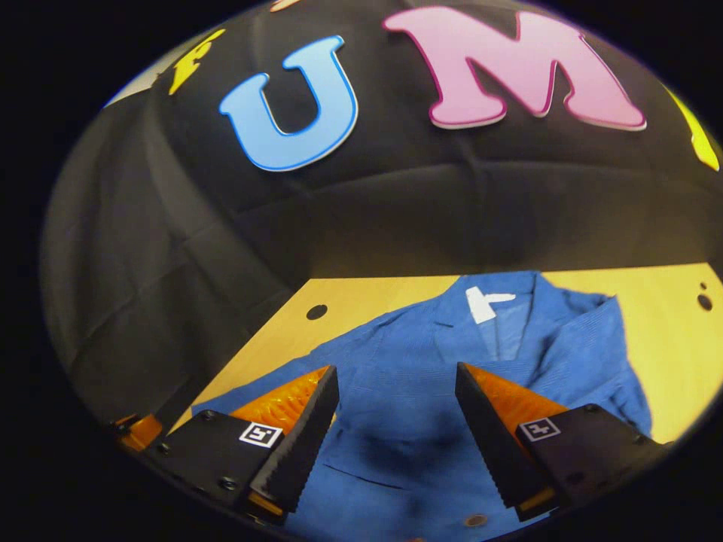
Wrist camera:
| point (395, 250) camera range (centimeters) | 51.9 |
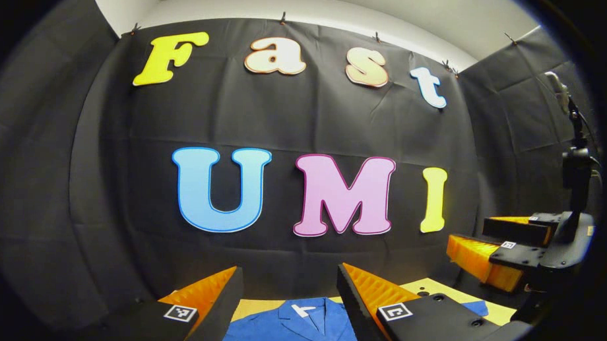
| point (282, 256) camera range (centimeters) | 65.2 |
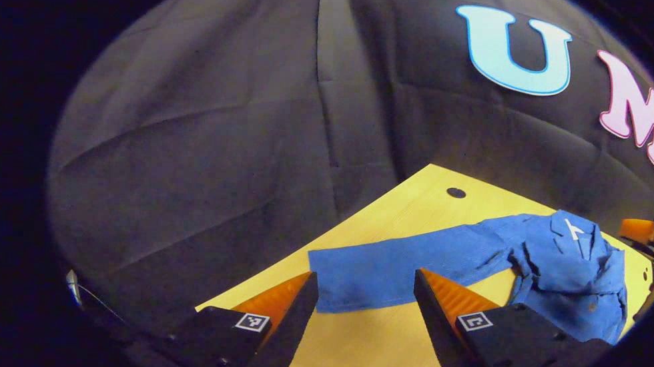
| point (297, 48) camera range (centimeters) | 54.6 |
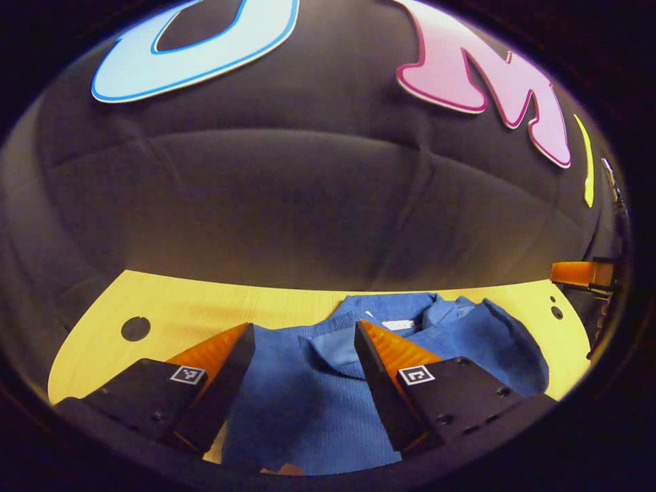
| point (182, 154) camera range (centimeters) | 15.8 |
